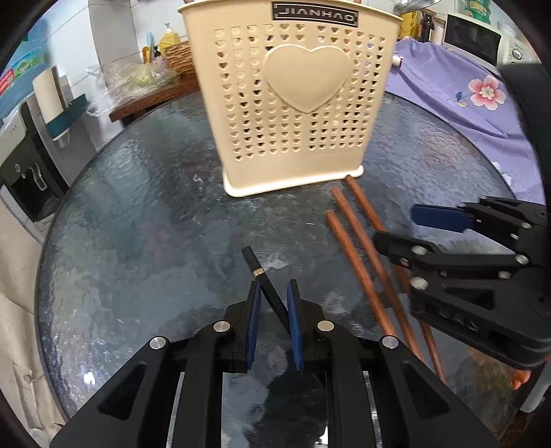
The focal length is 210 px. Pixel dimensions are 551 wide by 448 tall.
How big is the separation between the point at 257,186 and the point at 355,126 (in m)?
0.097

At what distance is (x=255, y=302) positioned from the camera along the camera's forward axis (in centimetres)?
10.0

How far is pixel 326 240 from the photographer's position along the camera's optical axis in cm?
15.2

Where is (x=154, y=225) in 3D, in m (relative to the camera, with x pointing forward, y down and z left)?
(0.168, -0.006, 0.109)

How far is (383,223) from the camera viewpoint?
15.9 centimetres

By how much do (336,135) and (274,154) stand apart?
0.052 metres

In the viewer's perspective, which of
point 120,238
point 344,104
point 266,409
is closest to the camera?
point 266,409

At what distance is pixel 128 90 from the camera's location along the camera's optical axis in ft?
1.527

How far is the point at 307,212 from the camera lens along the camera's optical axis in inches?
6.60

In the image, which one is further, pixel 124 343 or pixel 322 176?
pixel 322 176

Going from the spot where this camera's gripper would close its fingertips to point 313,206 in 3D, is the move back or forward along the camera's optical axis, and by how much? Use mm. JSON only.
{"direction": "forward", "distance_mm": 41}

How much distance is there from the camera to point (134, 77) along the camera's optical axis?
452 mm

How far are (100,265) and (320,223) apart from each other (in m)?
0.201

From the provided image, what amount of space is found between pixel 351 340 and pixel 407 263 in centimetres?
6.2

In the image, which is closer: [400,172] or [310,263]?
[310,263]

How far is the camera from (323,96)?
11.7 centimetres

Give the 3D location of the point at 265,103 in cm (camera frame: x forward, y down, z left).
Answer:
(11.7, -8.1, 0.6)

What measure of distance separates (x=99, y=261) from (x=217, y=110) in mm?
170

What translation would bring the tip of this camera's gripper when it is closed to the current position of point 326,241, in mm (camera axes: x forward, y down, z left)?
(21, -28, -38)

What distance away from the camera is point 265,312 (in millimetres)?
124

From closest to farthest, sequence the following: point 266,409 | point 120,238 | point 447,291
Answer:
1. point 447,291
2. point 266,409
3. point 120,238

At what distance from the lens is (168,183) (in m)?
0.200

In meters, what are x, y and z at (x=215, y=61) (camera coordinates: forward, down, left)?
(0.085, -0.094, 0.033)

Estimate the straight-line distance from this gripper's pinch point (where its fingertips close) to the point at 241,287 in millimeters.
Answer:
22

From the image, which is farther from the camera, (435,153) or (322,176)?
(435,153)

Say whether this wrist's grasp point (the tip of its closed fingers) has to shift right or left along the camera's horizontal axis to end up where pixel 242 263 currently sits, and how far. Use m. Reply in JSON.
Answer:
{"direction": "left", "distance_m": 0.023}

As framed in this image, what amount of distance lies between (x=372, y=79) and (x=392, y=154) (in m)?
0.133
